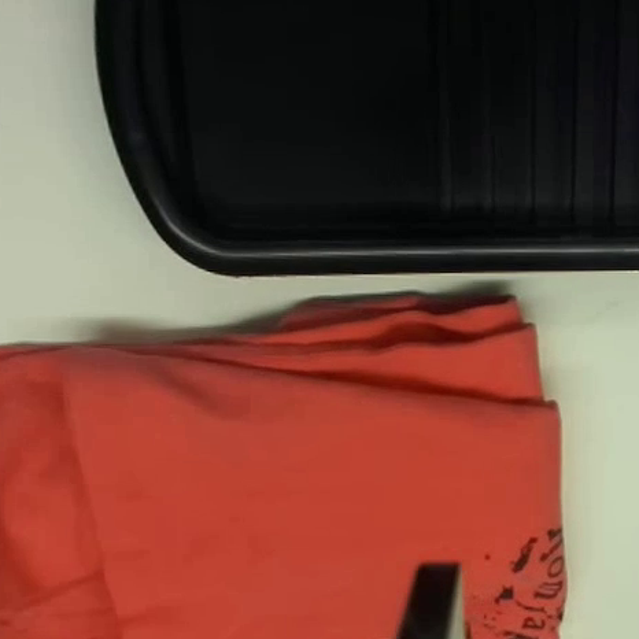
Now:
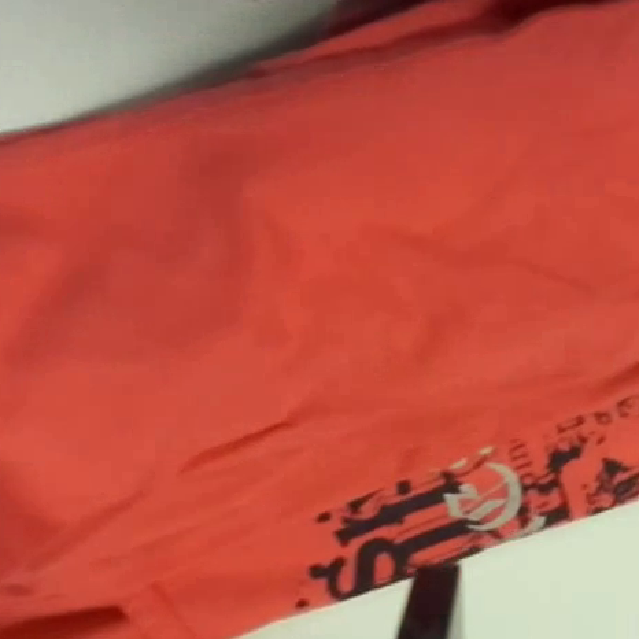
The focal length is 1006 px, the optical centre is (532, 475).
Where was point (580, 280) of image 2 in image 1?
[406, 495]
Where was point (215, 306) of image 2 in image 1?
[170, 468]
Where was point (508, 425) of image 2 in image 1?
[353, 579]
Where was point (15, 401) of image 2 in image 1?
[34, 502]
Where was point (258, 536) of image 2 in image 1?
[171, 621]
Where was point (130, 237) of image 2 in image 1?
[128, 420]
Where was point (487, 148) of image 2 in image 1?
[356, 406]
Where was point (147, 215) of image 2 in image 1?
[141, 409]
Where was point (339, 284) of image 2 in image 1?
[249, 469]
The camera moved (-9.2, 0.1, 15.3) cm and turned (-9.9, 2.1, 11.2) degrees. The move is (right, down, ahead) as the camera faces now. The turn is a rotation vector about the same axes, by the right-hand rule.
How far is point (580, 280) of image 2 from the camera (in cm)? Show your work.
In image 1: (406, 495)
Lens distortion: small
Without the rotation = (406, 495) rotated by (9.9, -2.1, -11.2) degrees = (356, 349)
Parallax in x = 356 - 580 = -224 px
Pixels from centre = 356 - 532 = -176 px
Depth = (focal length * move right - pixels from centre * move ahead) / parallax = (1006 * (-9.2) - (-176) * 15.3) / (-224) = (-9255.2 - (-2692.8)) / (-224) = -6562.4 / (-224) = 29.3 cm
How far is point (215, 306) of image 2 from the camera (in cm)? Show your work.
In image 1: (170, 468)
Lens distortion: small
Without the rotation = (170, 468) rotated by (9.9, -2.1, -11.2) degrees = (112, 369)
Parallax in x = 112 - 215 = -103 px
Pixels from centre = 112 - 532 = -420 px
Depth = (focal length * move right - pixels from centre * move ahead) / parallax = (1006 * (-9.2) - (-420) * 15.3) / (-103) = (-9255.2 - (-6426)) / (-103) = -2829.2 / (-103) = 27.5 cm
